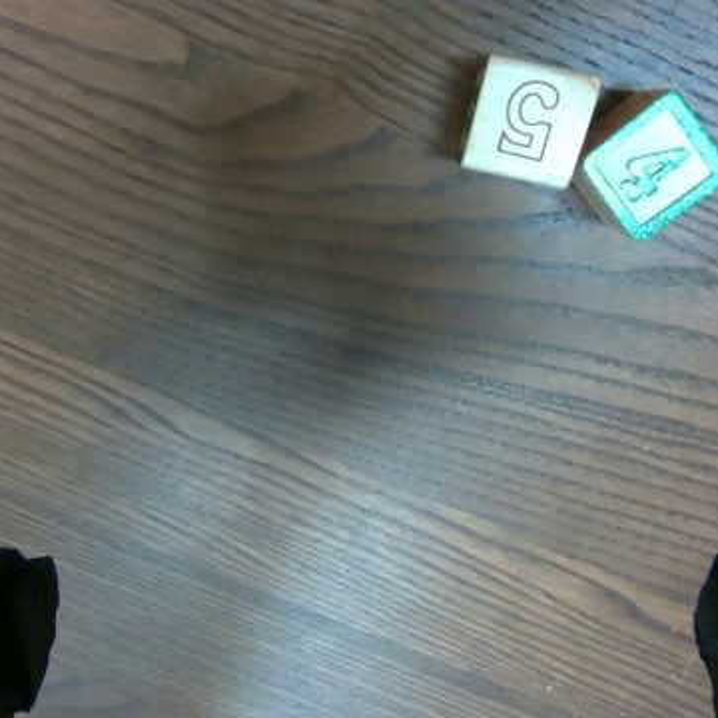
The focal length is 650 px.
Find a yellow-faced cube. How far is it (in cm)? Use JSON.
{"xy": [537, 98], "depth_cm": 17.2}
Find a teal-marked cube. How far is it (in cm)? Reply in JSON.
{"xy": [653, 168], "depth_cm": 17.4}
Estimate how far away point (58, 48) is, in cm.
20.9
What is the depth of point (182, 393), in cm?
24.8
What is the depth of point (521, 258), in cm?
21.7
